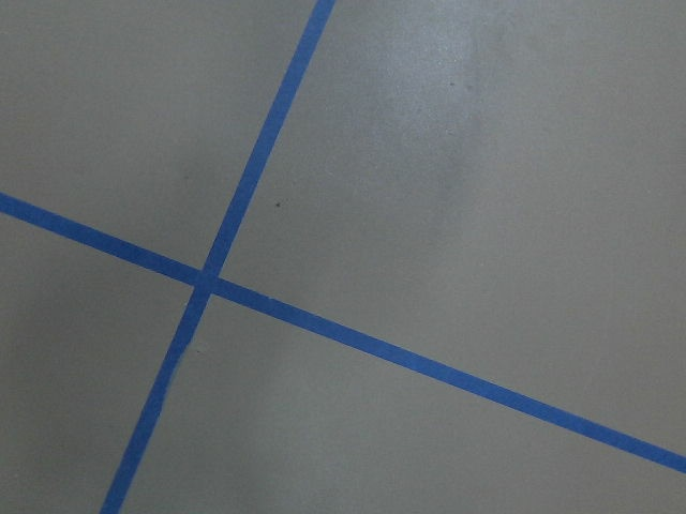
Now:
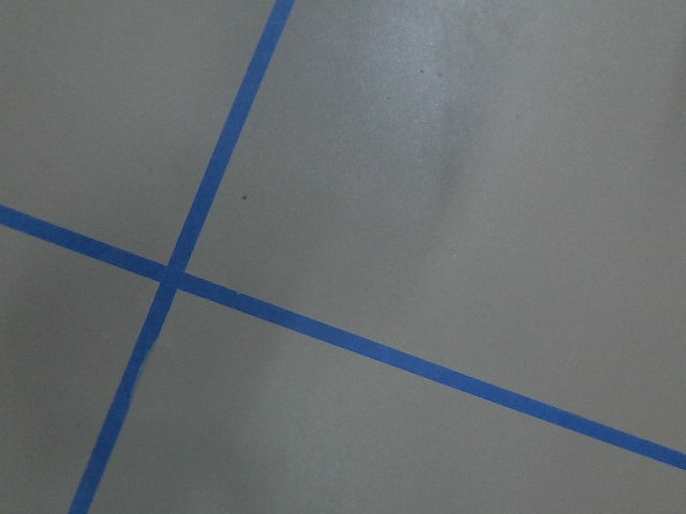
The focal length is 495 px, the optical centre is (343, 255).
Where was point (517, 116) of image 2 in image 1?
[544, 129]
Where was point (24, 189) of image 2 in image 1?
[63, 193]
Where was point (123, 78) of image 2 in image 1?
[162, 87]
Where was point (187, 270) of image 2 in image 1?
[220, 275]
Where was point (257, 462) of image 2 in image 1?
[286, 465]
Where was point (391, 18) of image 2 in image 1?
[423, 32]
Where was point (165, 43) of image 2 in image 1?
[203, 53]
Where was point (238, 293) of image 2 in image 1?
[270, 299]
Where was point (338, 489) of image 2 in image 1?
[364, 494]
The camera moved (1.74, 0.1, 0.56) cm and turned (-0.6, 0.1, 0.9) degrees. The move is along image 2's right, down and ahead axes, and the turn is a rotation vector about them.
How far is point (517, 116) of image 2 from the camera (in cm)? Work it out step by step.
Match in image 1: (544, 129)
Lens distortion: small
Without the rotation = (544, 129) rotated by (0.6, -0.1, -0.9) degrees = (541, 120)
Shift in x = 541 - 517 = 24 px
Pixels from centre = 541 - 343 = 198 px
Depth = (focal length * move right - pixels from centre * move ahead) / shift = (495 * 1.74 - 198 * 0.56) / 24 = (861.3 - 110.88) / 24 = 750.42 / 24 = 31.3 cm
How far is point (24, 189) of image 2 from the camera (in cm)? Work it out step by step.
Match in image 1: (63, 193)
Lens distortion: small
Without the rotation = (63, 193) rotated by (0.6, -0.1, -0.9) degrees = (61, 192)
Shift in x = 61 - 24 = 37 px
Pixels from centre = 61 - 343 = -282 px
Depth = (focal length * move right - pixels from centre * move ahead) / shift = (495 * 1.74 - (-282) * 0.56) / 37 = (861.3 - (-157.92)) / 37 = 1019.22 / 37 = 27.5 cm
